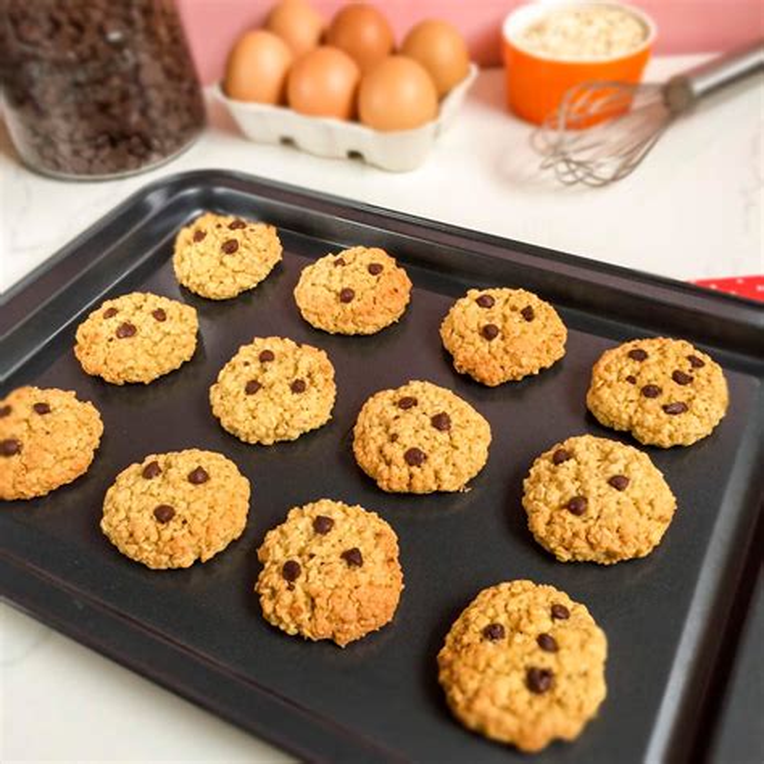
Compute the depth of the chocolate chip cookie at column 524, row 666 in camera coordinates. Approximately 54.0 cm.
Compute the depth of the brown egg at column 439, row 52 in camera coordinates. Approximately 77.9 cm.
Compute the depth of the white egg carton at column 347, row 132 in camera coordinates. Approximately 76.2 cm.
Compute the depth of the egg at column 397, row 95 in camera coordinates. Approximately 73.9 cm.
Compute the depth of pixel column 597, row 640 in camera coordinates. Approximately 54.7 cm.
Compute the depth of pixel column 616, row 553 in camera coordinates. Approximately 57.6 cm.
